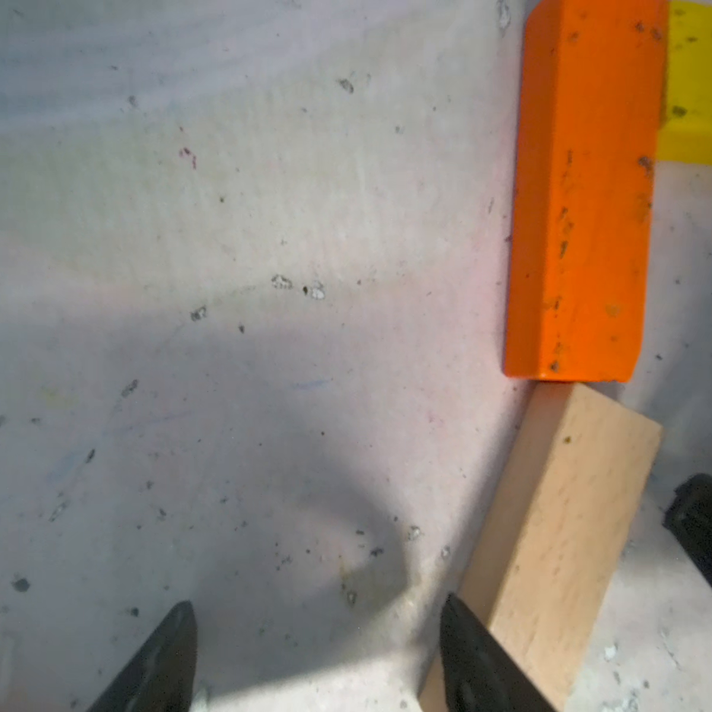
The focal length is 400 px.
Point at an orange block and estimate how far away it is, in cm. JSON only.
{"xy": [594, 43], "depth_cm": 9.1}
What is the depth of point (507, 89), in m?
0.10
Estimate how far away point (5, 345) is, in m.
0.08
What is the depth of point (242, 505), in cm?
9.4
